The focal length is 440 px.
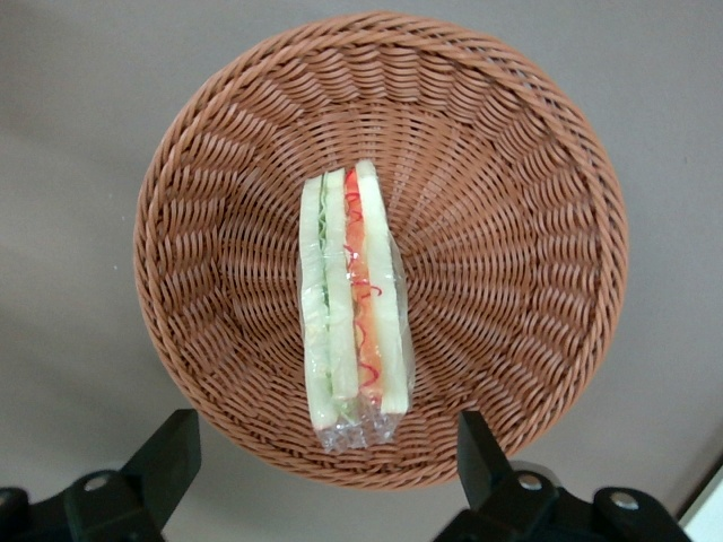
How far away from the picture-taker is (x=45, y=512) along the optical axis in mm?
101

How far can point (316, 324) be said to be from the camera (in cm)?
21.9

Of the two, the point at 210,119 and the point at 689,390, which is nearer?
the point at 210,119

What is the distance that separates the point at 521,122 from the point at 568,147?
0.099 ft

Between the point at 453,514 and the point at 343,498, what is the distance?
0.309ft

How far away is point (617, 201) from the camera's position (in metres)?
0.236

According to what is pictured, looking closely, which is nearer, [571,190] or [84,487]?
[84,487]

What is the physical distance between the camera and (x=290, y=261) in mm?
299

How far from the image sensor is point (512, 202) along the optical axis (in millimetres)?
282

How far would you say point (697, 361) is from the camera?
0.323m

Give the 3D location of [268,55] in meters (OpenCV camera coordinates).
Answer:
(-0.051, -0.117, 0.231)

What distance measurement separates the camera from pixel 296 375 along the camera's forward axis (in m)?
0.329

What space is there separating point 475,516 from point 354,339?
0.130m

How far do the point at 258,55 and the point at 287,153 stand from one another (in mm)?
66

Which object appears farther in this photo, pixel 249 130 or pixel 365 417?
pixel 249 130

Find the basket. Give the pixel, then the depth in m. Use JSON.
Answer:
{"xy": [531, 227], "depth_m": 0.290}

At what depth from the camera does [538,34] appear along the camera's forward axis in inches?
10.63

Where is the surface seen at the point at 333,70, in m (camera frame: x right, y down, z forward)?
(-0.017, -0.116, 0.245)
